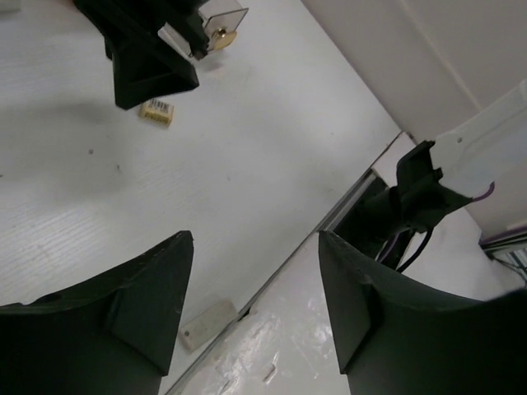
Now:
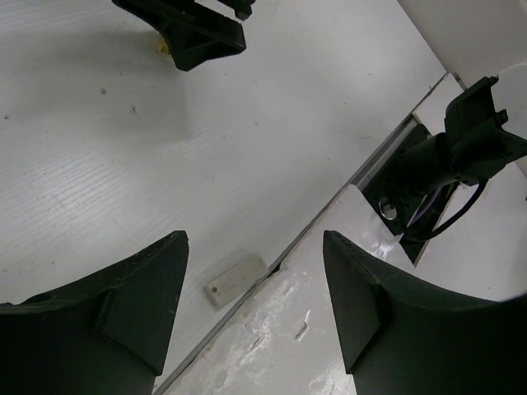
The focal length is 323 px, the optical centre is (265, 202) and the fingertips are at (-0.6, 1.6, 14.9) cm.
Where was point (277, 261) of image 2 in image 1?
[246, 305]
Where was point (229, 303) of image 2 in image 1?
[201, 346]
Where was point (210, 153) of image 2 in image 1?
[186, 206]
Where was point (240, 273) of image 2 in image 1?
[211, 317]
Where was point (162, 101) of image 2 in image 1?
[144, 160]
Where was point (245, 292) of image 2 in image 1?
[216, 336]
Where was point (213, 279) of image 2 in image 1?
[186, 323]
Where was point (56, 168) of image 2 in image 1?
[43, 220]
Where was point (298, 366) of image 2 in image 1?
out of view
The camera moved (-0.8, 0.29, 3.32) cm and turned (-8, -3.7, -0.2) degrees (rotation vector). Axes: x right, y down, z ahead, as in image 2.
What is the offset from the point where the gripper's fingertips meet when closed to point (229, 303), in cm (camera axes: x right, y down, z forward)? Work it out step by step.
In image 1: (201, 346)
Lens distortion: small, but the parallax is too slight for a reliable depth
Depth by eye ≈ 26.4 cm
Right of the camera = (x - centre x) × depth / focal length = (229 - 265) × 26.4 / 323 = -2.9 cm
Down from the camera = (y - centre y) × depth / focal length = (303 - 202) × 26.4 / 323 = 8.3 cm
Offset = (right, down, depth) - fingertips = (-2.9, 8.3, 26.4) - (-0.6, 1.6, 14.9) = (-2.3, 6.7, 11.5) cm
If I closed now, would that point be between the fingertips? no
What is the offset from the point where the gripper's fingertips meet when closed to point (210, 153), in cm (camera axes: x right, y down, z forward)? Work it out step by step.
In image 1: (186, 206)
Lens distortion: small
Corrected for the turn = (186, 206) rotated by (8, 3.7, 0.2) degrees = (207, 161)
Shift in y = 161 - 153 = 8 px, too small to triangulate
Depth by eye ≈ 29.8 cm
Right of the camera = (x - centre x) × depth / focal length = (210 - 265) × 29.8 / 323 = -5.1 cm
Down from the camera = (y - centre y) × depth / focal length = (153 - 202) × 29.8 / 323 = -4.5 cm
Offset = (right, down, depth) - fingertips = (-5.1, -4.5, 29.8) - (-0.6, 1.6, 14.9) = (-4.5, -6.1, 14.9) cm
If I closed now, would that point be between the fingertips? no
